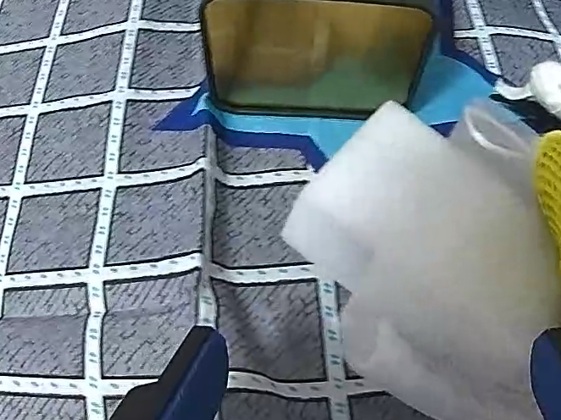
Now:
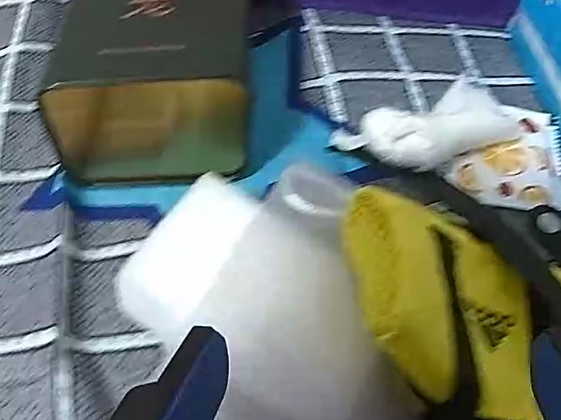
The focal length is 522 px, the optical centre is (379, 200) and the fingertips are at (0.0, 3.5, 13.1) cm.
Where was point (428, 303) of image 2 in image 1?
out of view
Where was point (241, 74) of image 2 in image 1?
[427, 6]
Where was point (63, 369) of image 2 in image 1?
[206, 299]
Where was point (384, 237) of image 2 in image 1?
out of view
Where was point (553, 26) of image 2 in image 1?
out of view
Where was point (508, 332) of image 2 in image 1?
out of view
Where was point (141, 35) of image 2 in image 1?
out of view
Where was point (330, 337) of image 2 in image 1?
[511, 282]
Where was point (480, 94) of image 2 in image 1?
out of view
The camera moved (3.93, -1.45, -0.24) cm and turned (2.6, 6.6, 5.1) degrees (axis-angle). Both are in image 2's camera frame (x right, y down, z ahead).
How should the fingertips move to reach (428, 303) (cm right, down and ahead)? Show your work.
Match in image 1: out of view, so can't triangulate
Depth by eye: about 13.8 cm
Right of the camera = (x - centre x) * depth / focal length = (428 - 379) * 13.8 / 522 = 1.3 cm
Down from the camera = (y - centre y) * depth / focal length = (303 - 200) * 13.8 / 522 = 2.7 cm
Offset = (right, down, depth) - fingertips = (1.3, 2.7, 13.8) - (0.0, 3.5, 13.1) = (1.3, -0.8, 0.7) cm
Would closing now pinch that exact spot? maybe
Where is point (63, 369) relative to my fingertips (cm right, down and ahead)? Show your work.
Match in image 1: (206, 299)
Lens distortion: too large to triangulate
Depth by eye: about 14.5 cm
Right of the camera: about -10.6 cm
Down from the camera: about 5.7 cm
Offset = (right, down, depth) - fingertips = (-10.6, 5.7, 14.5) - (0.0, 3.5, 13.1) = (-10.6, 2.2, 1.4) cm
Would closing now pinch that exact spot? no
